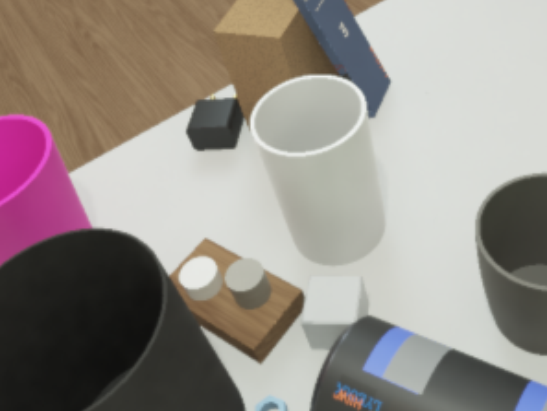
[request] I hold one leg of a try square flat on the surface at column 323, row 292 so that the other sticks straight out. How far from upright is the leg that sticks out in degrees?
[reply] 0 deg
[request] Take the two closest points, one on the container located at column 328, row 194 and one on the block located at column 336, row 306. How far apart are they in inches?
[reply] 1.0 in
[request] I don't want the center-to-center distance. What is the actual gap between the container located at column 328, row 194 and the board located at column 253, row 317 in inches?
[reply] 1.0 in
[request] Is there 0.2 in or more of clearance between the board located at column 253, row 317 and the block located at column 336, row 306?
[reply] Yep
